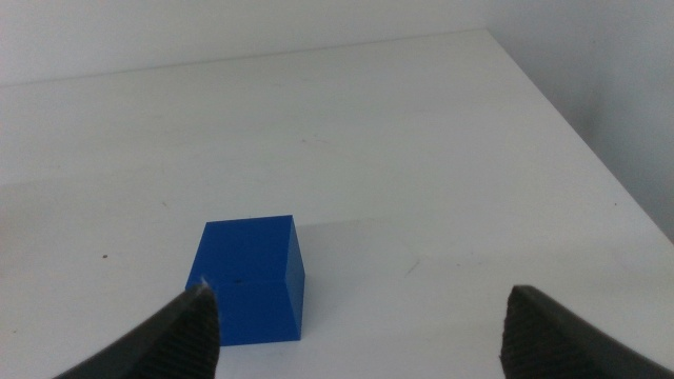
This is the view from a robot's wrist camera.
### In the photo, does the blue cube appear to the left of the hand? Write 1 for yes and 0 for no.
1

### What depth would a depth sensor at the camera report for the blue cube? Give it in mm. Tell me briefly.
Its depth is about 242 millimetres.

